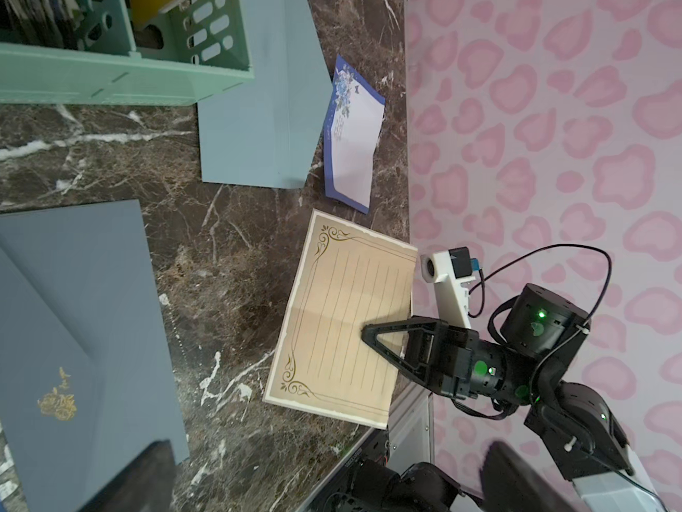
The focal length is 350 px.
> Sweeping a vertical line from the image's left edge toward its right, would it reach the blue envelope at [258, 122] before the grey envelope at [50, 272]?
no
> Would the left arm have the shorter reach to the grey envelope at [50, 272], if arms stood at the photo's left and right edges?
yes
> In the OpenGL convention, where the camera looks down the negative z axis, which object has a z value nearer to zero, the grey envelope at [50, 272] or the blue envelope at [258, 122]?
the grey envelope
